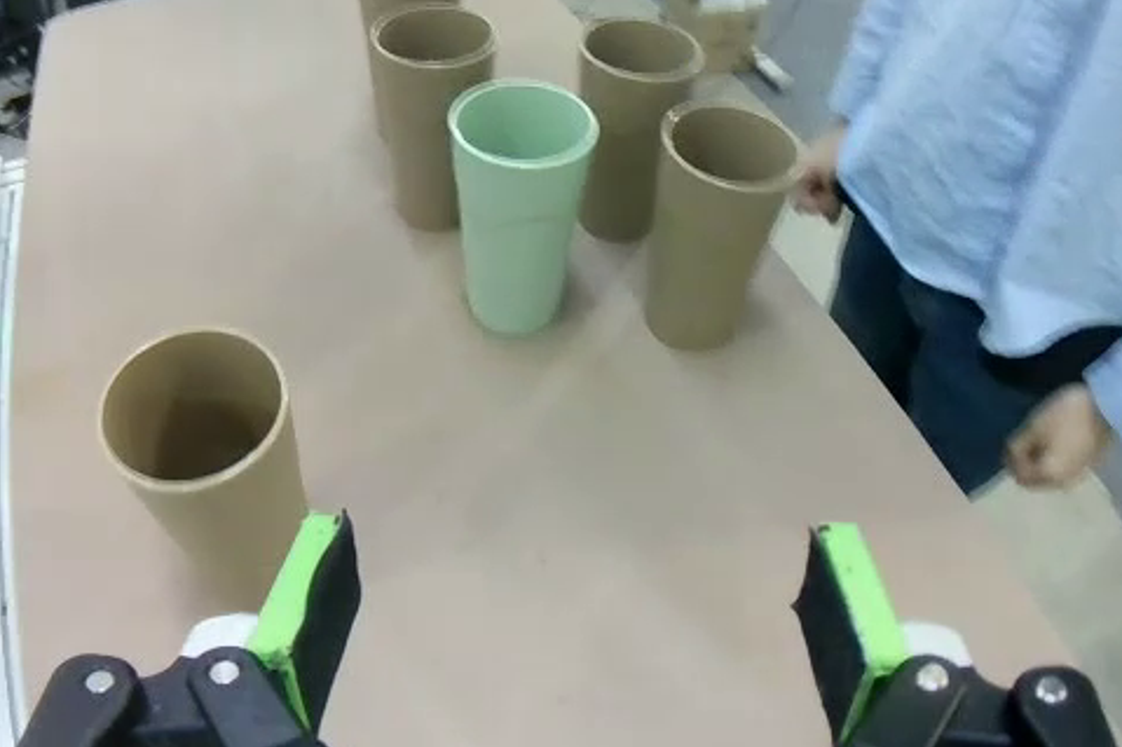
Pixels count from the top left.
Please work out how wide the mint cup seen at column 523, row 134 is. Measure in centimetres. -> 7.4
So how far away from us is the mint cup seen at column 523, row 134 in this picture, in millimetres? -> 548
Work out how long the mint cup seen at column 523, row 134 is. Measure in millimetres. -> 176
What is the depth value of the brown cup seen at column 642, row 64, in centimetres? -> 60.7
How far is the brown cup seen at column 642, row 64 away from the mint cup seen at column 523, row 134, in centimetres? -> 12.4
